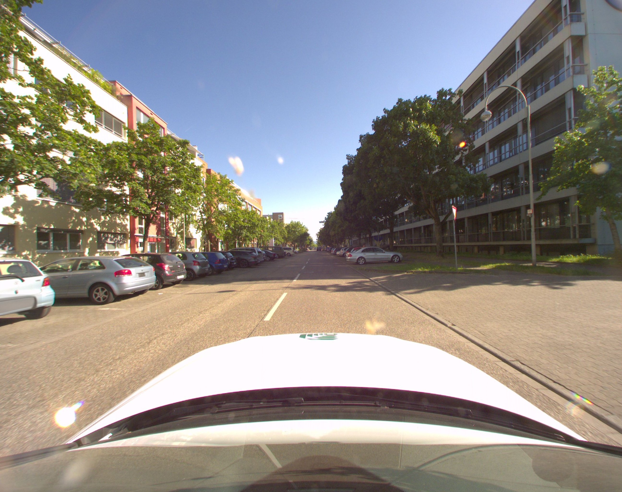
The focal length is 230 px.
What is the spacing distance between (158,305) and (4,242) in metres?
14.7

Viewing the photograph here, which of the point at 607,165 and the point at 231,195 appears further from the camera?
the point at 231,195

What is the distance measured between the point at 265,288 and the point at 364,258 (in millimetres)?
12261

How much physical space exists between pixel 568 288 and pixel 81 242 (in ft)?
88.5

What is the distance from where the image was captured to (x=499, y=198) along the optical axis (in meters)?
23.8

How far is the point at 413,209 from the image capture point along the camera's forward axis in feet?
78.4

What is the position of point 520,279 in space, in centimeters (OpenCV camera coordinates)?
(701, 118, 796)

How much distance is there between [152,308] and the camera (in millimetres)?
6418

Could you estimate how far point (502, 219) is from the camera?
2335cm

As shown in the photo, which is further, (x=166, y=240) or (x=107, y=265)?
(x=166, y=240)

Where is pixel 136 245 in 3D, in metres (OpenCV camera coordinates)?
(-16.79, 0.10, 21.80)

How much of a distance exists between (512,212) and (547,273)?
17.7 metres

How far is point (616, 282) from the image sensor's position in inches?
263

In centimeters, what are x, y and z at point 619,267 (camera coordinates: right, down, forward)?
(1251, 92, 959)

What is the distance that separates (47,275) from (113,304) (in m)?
1.75

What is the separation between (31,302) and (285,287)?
6403 mm

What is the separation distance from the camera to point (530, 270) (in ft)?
31.7

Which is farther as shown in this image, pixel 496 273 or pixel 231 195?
pixel 231 195

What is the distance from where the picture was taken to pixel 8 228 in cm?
1334

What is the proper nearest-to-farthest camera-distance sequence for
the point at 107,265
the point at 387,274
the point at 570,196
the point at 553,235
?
the point at 107,265
the point at 387,274
the point at 570,196
the point at 553,235

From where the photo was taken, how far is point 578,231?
616 inches

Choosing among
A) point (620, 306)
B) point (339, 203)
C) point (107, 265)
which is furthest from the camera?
point (339, 203)

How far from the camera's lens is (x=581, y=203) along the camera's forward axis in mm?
11063
